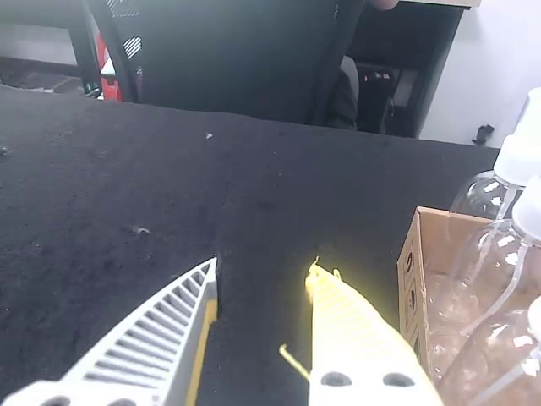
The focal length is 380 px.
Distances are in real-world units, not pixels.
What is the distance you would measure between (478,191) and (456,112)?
1.511m

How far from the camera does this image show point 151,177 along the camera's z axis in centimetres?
34.8

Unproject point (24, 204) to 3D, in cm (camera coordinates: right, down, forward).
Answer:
(-18.9, 0.5, 30.9)

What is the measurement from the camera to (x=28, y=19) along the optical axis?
5.745ft

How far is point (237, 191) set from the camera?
0.340 m

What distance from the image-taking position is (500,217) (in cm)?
19.7

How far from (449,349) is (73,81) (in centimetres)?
225.1

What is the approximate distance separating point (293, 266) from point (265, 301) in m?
0.037

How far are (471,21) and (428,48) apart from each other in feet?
0.531

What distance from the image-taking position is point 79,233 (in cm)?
28.7

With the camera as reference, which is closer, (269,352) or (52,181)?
(269,352)

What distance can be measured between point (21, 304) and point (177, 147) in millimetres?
203

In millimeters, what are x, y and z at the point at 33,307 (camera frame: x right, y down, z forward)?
(-138, 67, 235)

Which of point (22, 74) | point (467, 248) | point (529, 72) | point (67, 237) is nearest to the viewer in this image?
point (467, 248)

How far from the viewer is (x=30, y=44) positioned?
2.008 metres

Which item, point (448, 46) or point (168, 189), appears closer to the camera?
point (168, 189)

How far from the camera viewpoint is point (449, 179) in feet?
1.243

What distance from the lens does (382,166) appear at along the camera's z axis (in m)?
0.389

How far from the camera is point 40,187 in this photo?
0.327m

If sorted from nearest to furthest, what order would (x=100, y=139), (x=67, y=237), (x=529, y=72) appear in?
(x=67, y=237) → (x=100, y=139) → (x=529, y=72)

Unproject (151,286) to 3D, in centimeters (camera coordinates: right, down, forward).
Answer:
(-7.1, 5.8, 25.2)

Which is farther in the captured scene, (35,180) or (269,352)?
(35,180)

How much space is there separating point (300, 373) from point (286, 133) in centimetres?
27.4
